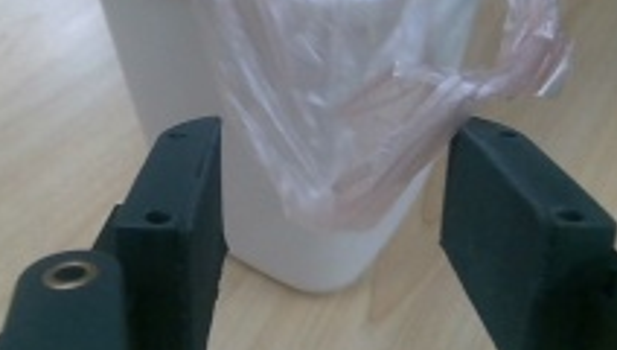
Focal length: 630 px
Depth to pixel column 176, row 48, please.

18.8 cm

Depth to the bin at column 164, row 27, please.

18.4 cm

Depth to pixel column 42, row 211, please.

29.3 cm

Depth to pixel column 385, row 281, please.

27.5 cm

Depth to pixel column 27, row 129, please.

32.7 cm

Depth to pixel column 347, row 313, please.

26.6 cm

